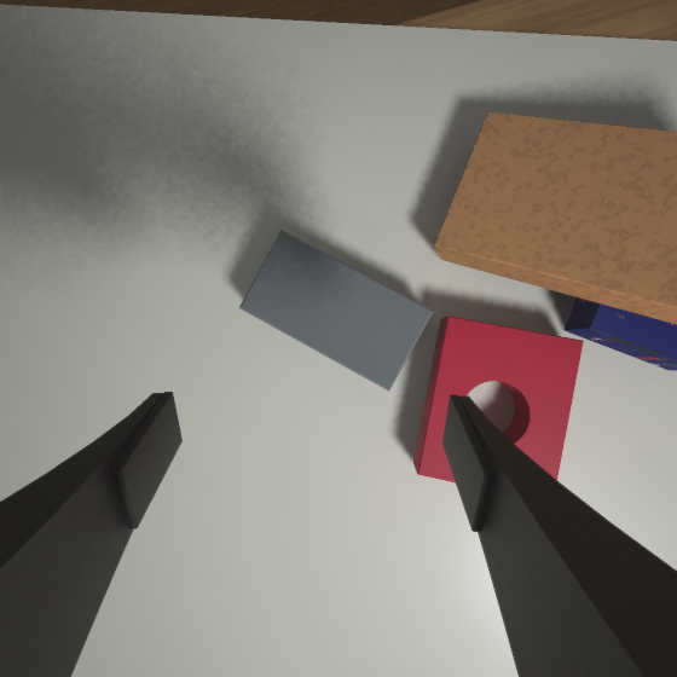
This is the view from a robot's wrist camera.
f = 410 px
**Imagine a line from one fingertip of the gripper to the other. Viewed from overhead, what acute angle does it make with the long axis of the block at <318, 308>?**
28°

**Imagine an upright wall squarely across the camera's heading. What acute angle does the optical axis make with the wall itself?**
5°

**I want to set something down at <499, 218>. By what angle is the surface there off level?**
20°

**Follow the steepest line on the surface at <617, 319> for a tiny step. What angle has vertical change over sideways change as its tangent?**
0°

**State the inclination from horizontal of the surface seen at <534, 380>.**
0°

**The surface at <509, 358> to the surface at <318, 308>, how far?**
8.0 cm

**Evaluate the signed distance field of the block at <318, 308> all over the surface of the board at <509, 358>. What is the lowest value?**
0.6 cm

